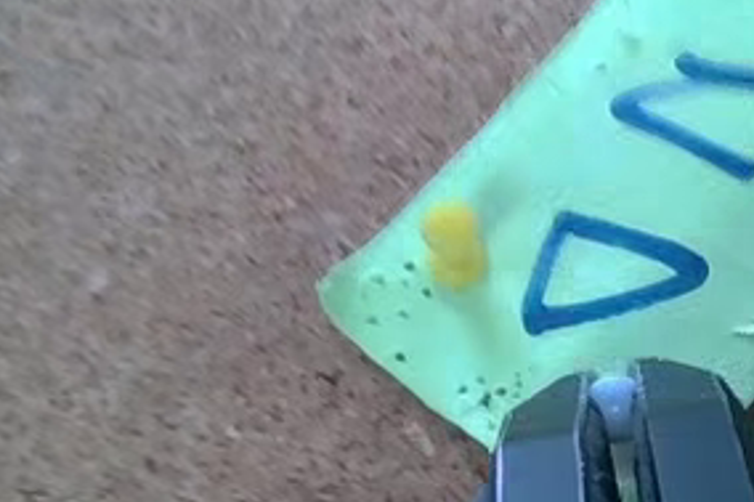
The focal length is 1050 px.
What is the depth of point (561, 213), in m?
0.136
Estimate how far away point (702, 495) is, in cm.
7.4
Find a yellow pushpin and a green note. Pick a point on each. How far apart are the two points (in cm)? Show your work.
Yellow pushpin: pixel (455, 240), depth ~ 13.5 cm
Green note: pixel (678, 197), depth ~ 13.3 cm
Offset in the image plane ~ 2.9 cm
Depth offset = 13.5 - 13.3 = 0.2 cm
Straight-line distance = sqrt(offset in the image plane**2 + depth offset**2) = sqrt(2.9**2 + 0.2**2) = 2.9 cm
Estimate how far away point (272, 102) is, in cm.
15.3
